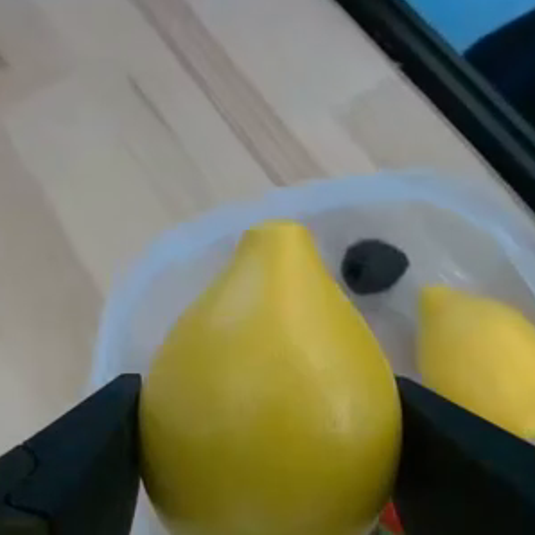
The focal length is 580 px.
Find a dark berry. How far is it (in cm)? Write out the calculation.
Pixel: (376, 264)
Edge pixels: (351, 246), (392, 287)
Apparent size = √((392 - 351)² + (287 - 246)²) = 58 px
True size ≈ 2.4 cm
Depth = focal length · true size / apparent size = 580 · 2.4 / 58 = 24.0 cm
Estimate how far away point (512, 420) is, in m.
0.20
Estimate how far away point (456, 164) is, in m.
0.28
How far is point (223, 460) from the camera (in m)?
0.08
